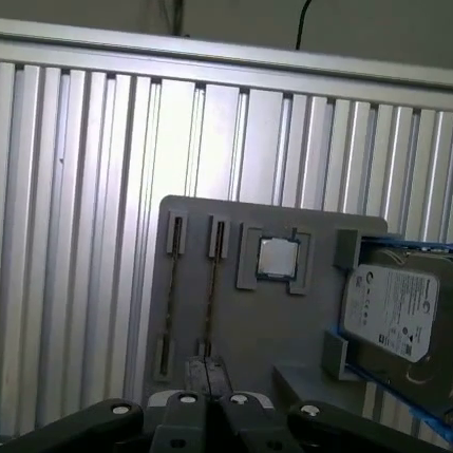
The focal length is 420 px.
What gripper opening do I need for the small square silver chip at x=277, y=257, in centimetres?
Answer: 3.2
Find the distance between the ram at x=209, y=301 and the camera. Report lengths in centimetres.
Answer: 36.7
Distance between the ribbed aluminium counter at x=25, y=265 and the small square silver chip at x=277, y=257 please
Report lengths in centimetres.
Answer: 22.1
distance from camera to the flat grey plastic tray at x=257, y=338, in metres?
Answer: 0.373
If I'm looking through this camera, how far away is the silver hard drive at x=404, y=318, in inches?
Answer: 11.1
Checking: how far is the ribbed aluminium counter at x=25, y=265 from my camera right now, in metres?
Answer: 0.371
